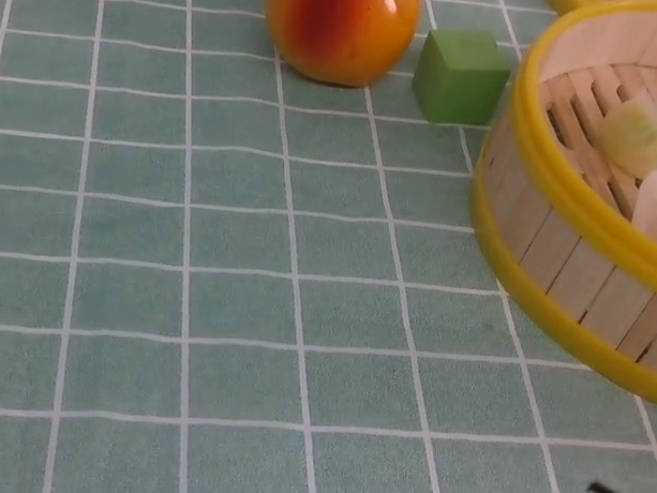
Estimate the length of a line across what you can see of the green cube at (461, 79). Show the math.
Physical span ~ 4.9 cm
Edges: (459, 124), (465, 28)
Span in the image = sqrt((465 - 459)**2 + (124 - 28)**2) = 96 px
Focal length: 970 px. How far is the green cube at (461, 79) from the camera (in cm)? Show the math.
Distance from the camera = focal length * physical span / span in the image = 970 * 4.9 / 96 = 49.5 cm
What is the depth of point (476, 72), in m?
0.488
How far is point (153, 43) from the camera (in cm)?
52.1
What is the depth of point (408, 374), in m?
0.399
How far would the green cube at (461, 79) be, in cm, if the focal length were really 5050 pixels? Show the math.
Distance from the camera = focal length * physical span / span in the image = 5050 * 4.9 / 96 = 257.8 cm
